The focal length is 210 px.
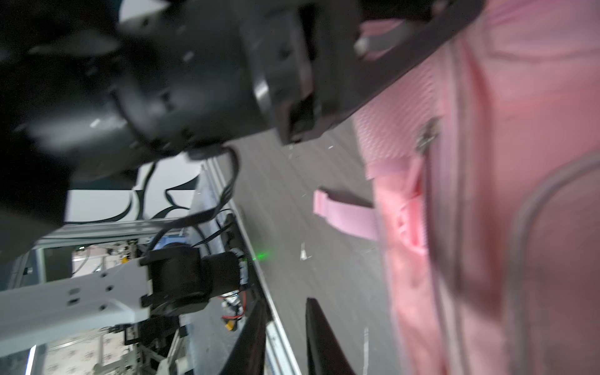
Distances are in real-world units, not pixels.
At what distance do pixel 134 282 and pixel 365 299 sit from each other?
274 mm

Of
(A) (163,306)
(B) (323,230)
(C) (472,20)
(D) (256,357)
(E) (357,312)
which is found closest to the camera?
(D) (256,357)

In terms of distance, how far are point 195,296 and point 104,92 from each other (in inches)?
11.40

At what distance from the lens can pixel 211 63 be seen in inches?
3.07

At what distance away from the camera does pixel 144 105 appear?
81 millimetres

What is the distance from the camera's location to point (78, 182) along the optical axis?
0.097m

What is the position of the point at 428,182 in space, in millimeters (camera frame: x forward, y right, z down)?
(117, 78, -3)

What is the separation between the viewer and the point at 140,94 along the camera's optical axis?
8.0cm

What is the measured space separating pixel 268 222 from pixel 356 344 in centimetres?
18.2

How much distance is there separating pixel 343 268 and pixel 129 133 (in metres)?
0.204

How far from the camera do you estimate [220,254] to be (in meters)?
0.360

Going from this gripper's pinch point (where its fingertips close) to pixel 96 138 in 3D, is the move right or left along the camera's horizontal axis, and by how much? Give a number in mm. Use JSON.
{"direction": "left", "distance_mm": 75}

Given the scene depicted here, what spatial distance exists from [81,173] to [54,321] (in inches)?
9.59

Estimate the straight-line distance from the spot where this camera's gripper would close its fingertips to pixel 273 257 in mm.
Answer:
225

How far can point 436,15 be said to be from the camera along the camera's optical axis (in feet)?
0.279

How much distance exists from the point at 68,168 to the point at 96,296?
236 mm

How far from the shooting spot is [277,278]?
0.307 meters

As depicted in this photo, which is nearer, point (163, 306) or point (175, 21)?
point (175, 21)

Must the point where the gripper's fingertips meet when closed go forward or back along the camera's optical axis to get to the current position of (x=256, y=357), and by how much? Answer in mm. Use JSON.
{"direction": "back", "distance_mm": 31}

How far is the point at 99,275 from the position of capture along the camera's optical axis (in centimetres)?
25.2

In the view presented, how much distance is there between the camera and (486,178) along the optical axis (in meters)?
0.098

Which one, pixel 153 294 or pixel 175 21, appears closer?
pixel 175 21

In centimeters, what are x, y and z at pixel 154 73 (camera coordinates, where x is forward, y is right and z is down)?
(7.9, -5.0, -4.0)

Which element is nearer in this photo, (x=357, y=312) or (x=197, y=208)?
(x=357, y=312)

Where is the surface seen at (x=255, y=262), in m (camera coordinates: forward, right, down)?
(0.355, -0.055, 0.117)

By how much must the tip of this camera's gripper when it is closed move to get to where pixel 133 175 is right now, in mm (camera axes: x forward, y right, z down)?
(13, -78, -57)

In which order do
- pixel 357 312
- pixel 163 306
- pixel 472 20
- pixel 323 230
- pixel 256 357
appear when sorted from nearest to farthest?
pixel 256 357, pixel 472 20, pixel 357 312, pixel 323 230, pixel 163 306
